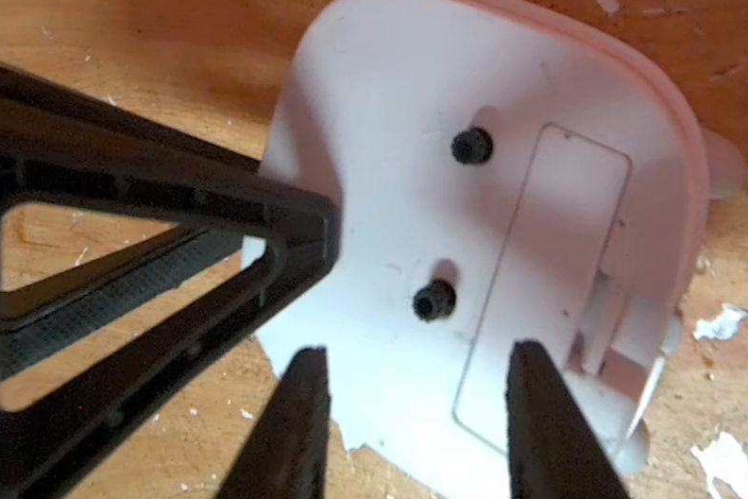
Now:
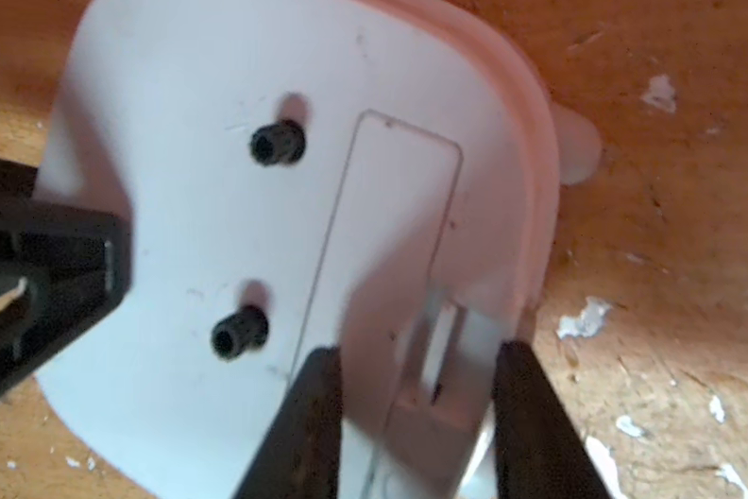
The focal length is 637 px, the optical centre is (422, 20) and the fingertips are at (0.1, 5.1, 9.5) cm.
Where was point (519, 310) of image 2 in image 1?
[674, 304]
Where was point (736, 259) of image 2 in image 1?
out of view
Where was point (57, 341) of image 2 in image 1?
[288, 296]
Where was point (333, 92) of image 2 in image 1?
[519, 106]
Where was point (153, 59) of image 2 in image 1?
[364, 72]
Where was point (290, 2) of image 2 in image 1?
[483, 31]
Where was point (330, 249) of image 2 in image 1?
[512, 238]
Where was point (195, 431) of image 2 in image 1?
[388, 383]
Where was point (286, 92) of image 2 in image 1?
[479, 105]
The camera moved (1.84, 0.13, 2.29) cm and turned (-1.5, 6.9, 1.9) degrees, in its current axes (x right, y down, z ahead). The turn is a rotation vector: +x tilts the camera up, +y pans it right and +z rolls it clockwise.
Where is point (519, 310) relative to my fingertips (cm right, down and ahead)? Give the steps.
In image 1: (674, 304)
Lens distortion: small
Corrected for the turn = (674, 304) rotated by (1.5, -6.9, -1.9) degrees = (595, 267)
Parallax in x = 595 - 519 = 76 px
Pixels from centre = 595 - 422 = 173 px
Depth = (focal length · move right - pixels from centre · move ahead) / parallax = (637 · 1.84 - 173 · 2.29) / 76 = (1172.08 - 396.17) / 76 = 775.91 / 76 = 10.2 cm
Right of the camera ≈ 1.6 cm
Down from the camera ≈ 4.3 cm
Offset = (right, down, depth) - fingertips = (1.6, 4.3, 10.2) - (0.1, 5.1, 9.5) = (1.5, -0.8, 0.7) cm
Between the fingers? maybe
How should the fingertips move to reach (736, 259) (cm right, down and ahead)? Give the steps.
In image 1: out of view, so can't triangulate
Estimated depth ≈ 12.0 cm
Right of the camera ≈ 5.9 cm
Down from the camera ≈ 4.2 cm
Offset = (right, down, depth) - fingertips = (5.9, 4.2, 12.0) - (0.1, 5.1, 9.5) = (5.8, -0.9, 2.5) cm
Between the fingers? no
